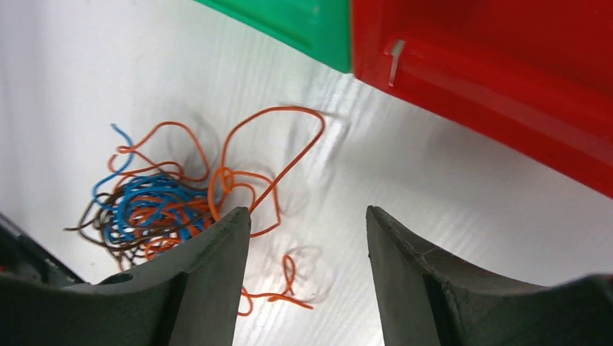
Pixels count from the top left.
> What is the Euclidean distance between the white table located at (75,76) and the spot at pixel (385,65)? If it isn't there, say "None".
9.6 inches.
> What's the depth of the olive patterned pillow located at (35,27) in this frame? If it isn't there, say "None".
None
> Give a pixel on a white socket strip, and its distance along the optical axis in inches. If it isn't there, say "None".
None
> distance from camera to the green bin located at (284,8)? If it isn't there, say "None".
4.8 inches.
